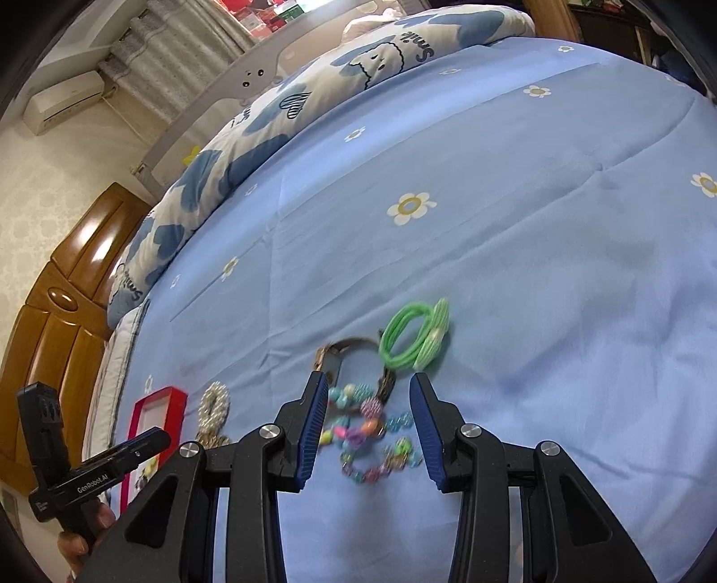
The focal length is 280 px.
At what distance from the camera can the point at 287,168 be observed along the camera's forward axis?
56.2 centimetres

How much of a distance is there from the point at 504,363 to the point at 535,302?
0.146 feet

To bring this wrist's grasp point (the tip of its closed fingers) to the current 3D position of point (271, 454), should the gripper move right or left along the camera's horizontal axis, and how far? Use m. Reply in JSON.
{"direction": "left", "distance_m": 0.029}

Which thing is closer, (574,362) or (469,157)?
(574,362)

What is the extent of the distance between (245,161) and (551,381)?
844 millimetres

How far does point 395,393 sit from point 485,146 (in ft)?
0.910

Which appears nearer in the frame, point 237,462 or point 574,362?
point 237,462

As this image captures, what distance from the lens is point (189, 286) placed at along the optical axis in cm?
52.9

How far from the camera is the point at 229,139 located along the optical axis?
2.249 ft

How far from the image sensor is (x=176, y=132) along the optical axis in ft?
3.533

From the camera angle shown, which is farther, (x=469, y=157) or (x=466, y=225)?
(x=469, y=157)

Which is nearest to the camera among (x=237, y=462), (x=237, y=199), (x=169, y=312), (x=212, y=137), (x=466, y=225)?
(x=237, y=462)

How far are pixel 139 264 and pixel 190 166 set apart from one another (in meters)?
0.400

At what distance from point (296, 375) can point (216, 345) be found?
177mm

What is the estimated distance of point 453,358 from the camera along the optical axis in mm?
164

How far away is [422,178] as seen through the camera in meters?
0.278

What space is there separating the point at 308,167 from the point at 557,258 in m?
0.479

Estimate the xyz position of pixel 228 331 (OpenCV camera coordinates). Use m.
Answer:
(-0.180, 0.031, 0.334)

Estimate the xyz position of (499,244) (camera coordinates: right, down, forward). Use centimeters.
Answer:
(10.1, -4.8, 18.7)

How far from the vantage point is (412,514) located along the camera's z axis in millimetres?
122

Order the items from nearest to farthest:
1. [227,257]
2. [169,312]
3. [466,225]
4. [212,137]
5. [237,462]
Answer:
[237,462]
[466,225]
[227,257]
[169,312]
[212,137]

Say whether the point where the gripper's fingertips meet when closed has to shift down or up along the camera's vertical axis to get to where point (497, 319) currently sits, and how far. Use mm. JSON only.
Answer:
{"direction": "up", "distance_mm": 29}

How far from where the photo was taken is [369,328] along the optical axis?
0.215 meters

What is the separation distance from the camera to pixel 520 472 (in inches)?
2.44

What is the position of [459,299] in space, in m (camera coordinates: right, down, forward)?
(0.066, -0.006, 0.184)

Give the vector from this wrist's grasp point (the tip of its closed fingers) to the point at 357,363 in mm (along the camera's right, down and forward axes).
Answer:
(-6, 5, 74)

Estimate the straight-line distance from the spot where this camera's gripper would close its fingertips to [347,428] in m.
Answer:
0.057
